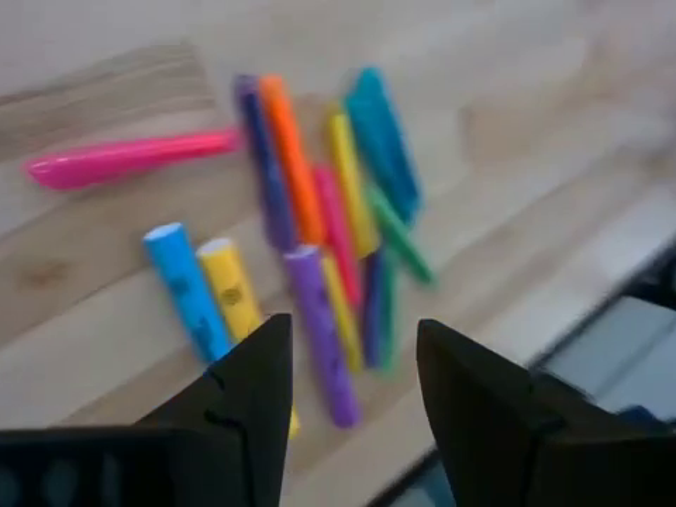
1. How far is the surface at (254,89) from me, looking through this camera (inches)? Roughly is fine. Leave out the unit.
8
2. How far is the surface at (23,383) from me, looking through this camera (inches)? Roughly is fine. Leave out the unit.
7
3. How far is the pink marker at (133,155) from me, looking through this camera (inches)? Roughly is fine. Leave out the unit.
7
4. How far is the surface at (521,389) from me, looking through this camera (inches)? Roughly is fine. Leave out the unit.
3
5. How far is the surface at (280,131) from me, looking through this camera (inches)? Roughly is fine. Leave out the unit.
8
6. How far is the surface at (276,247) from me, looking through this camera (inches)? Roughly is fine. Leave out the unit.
9
